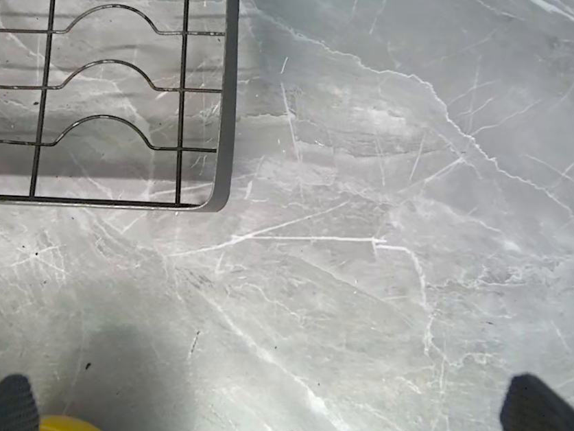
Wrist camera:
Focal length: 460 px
Report the depth value at pixel (x=298, y=426). Answer: around 12.0 in
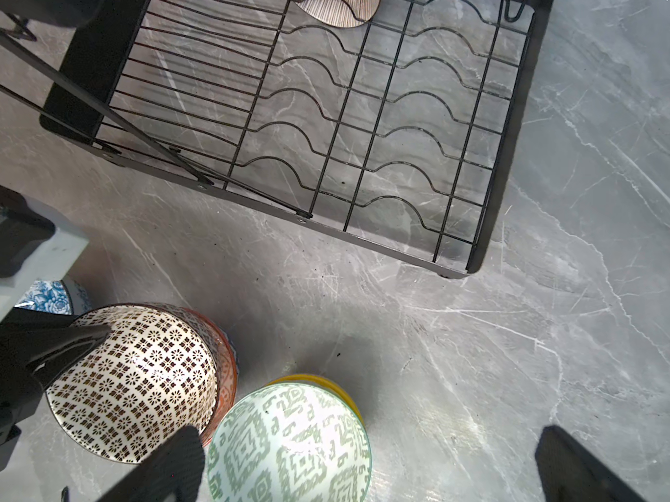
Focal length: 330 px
Report the depth value at pixel (x=345, y=464). Answer: around 10.8 in
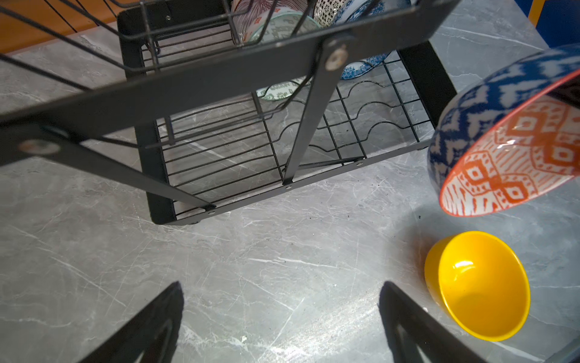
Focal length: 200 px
Report the depth value at pixel (x=225, y=351). Answer: around 10.1 in
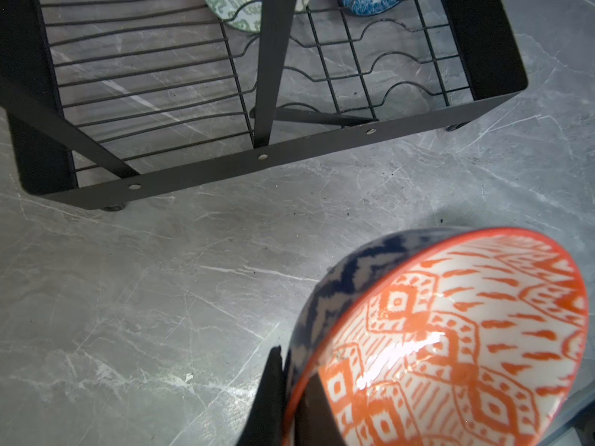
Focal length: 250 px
Report the depth value at pixel (x=92, y=251). Answer: around 8.5 in
